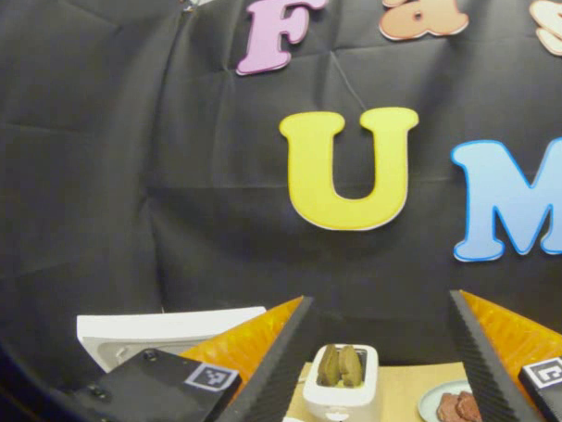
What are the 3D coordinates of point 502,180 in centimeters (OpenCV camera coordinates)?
(48.4, -6.6, 51.8)

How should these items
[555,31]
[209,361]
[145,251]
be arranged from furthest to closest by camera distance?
[145,251] > [555,31] > [209,361]

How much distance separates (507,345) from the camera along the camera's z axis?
0.078 metres

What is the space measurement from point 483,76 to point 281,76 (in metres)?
0.571

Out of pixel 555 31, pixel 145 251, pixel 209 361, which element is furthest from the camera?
pixel 145 251

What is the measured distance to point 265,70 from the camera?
82.3 cm

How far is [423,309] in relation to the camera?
25.33 inches

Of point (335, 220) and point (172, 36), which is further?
point (172, 36)

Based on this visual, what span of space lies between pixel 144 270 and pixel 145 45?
2.855 feet

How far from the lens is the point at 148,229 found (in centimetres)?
92.4

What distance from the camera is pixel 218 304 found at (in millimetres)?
879

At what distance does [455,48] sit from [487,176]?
0.398 metres

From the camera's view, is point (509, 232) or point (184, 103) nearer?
point (509, 232)

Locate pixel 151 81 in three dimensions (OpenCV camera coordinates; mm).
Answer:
(-514, -489, 920)

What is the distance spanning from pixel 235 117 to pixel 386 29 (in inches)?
21.04

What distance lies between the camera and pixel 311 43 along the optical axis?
75.9cm

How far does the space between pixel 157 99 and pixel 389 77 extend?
0.804 metres

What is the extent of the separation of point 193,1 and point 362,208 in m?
1.332

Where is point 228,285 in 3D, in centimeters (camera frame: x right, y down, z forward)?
(-16.7, 24.8, 85.6)

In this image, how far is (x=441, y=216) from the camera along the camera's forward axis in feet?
1.961

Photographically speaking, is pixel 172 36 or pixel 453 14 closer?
pixel 453 14

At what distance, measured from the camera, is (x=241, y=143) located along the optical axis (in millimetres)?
836

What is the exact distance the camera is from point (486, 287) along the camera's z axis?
569mm
